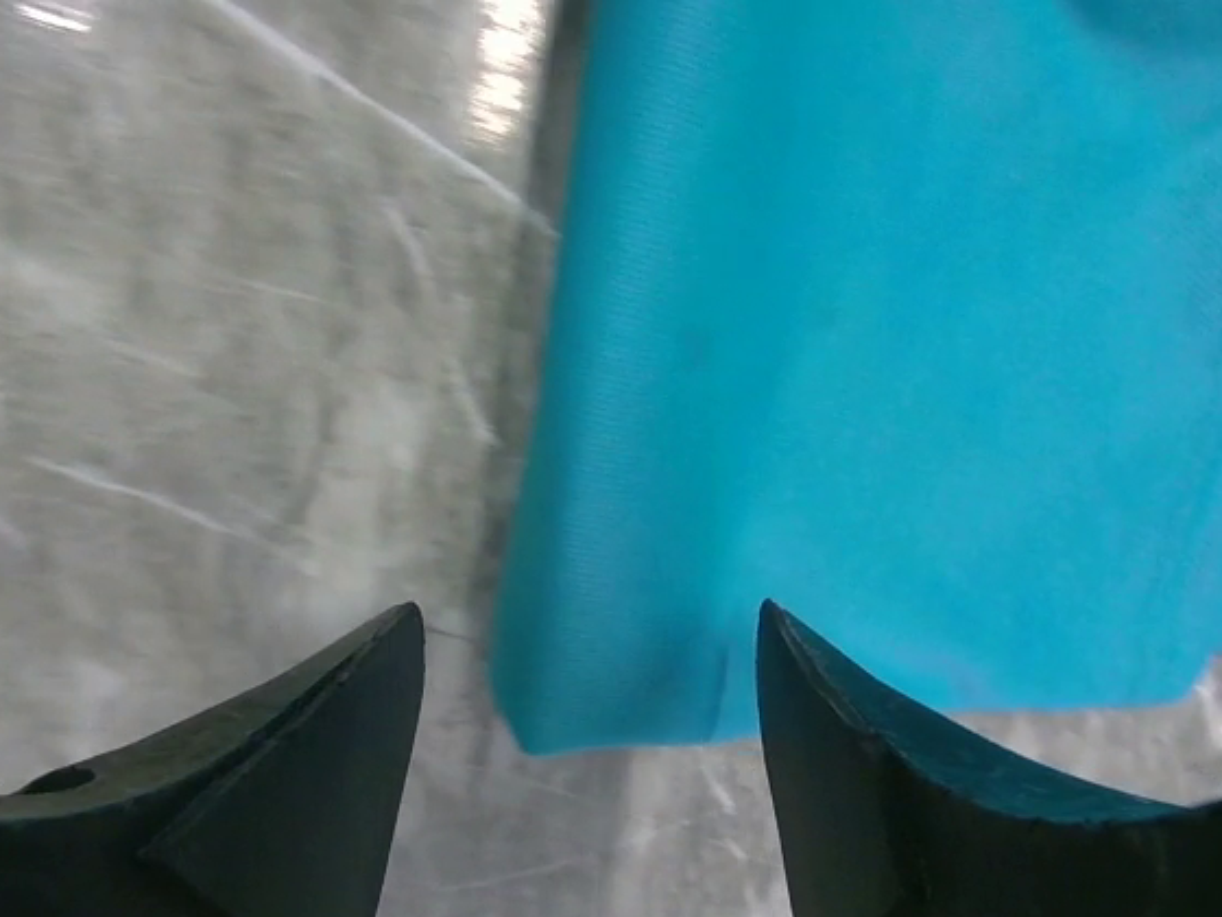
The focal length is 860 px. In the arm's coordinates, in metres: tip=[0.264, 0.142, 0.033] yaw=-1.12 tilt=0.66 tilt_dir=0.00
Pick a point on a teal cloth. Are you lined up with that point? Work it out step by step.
Teal cloth: pixel (919, 359)
Where the gripper would land if lowered vertically: (580, 620)
Gap right in the picture ≈ 0.072 m
Gap up in the picture ≈ 0.042 m
Picture right, in the arm's axes = (cos(yaw), sin(yaw)) = (cos(-1.12), sin(-1.12)) = (0.436, -0.900)
Picture up, in the arm's axes = (-sin(yaw), cos(yaw)) = (0.900, 0.436)
Move = gap right × picture right + gap up × picture up = 0.072 × (0.436, -0.900) + 0.042 × (0.900, 0.436) = (0.069, -0.046) m
Goal = tip + move = (0.264, 0.142) + (0.069, -0.046) = (0.333, 0.096) m
Distance to move = √(0.069² + (-0.046)²) = 0.083 m
Lined up (within 0.02 m)? 0.083 ≥ 0.02, so no
